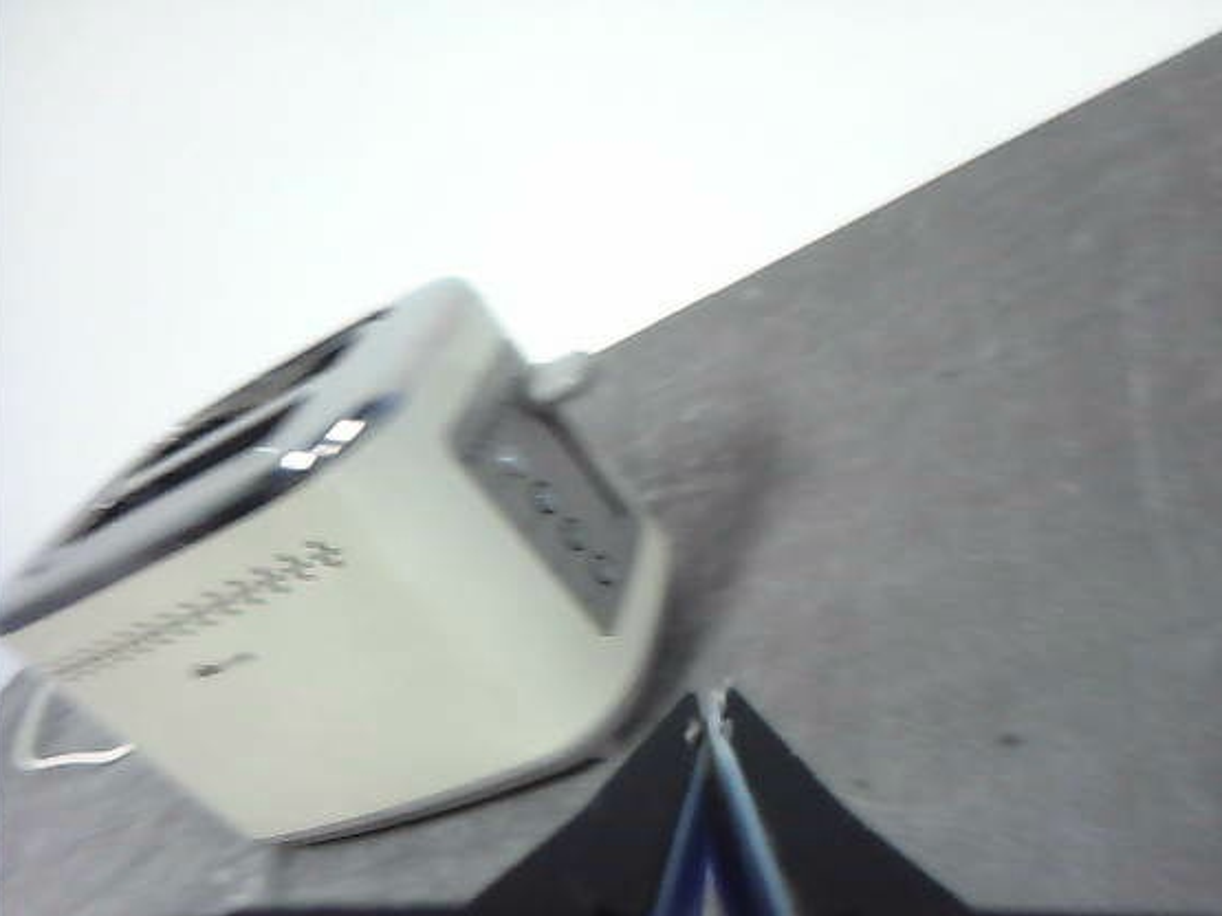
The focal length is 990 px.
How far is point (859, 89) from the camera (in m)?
0.69
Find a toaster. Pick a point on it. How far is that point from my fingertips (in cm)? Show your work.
Where the fingertips would meet: at (719, 763), depth ≈ 12.3 cm
Toaster: at (364, 604), depth ≈ 36.0 cm
Forward = object depth − fingertip depth = 36.0 − 12.3 = 23.7 cm
Right of the fingertips ≈ -12.7 cm
Down from the fingertips ≈ -0.1 cm
Distance = √(forward² + right² + down²) = √(23.7² + (-12.7)² + (-0.1)²) = 26.9 cm
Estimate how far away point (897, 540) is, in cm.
43.1
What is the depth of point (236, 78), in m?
0.72
